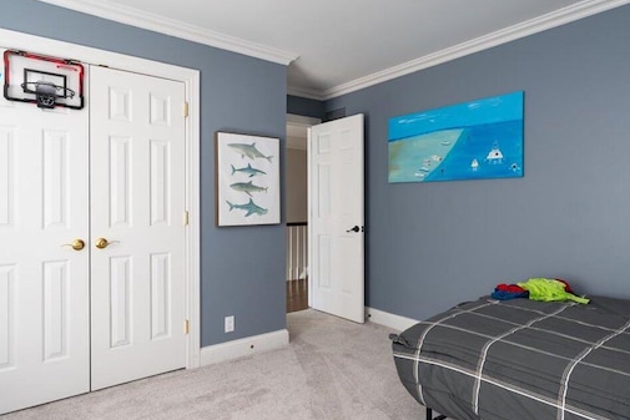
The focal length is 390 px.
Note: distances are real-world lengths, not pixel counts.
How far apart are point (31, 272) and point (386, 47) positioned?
10.2 feet

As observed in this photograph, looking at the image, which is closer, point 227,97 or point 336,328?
point 227,97

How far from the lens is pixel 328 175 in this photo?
444 centimetres

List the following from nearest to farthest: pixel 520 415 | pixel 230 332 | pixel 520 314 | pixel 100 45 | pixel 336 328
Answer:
pixel 520 415
pixel 520 314
pixel 100 45
pixel 230 332
pixel 336 328

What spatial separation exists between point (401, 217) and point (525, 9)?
1938mm

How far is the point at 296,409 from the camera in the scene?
7.56 feet

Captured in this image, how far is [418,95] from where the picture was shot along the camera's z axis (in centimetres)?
376

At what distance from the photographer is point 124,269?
8.72ft

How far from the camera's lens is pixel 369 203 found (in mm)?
4236

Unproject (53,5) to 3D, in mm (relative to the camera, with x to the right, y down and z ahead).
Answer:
(-1631, -1270, 2421)

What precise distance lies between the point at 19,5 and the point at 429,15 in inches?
103

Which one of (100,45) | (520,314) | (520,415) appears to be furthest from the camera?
(100,45)

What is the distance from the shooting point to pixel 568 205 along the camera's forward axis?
9.16ft

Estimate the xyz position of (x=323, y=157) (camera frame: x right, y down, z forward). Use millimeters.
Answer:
(95, -595, 4492)

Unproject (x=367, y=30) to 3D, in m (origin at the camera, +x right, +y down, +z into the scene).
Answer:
(0.40, -1.37, 3.05)

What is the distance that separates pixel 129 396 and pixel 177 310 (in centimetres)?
65

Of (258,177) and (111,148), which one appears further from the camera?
(258,177)

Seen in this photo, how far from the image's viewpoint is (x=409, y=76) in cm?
384

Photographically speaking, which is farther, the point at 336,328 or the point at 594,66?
the point at 336,328

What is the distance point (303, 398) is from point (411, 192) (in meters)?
2.17

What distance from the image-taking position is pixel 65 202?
2437 mm

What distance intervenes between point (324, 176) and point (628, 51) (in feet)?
9.01

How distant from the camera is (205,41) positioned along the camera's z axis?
9.99 feet
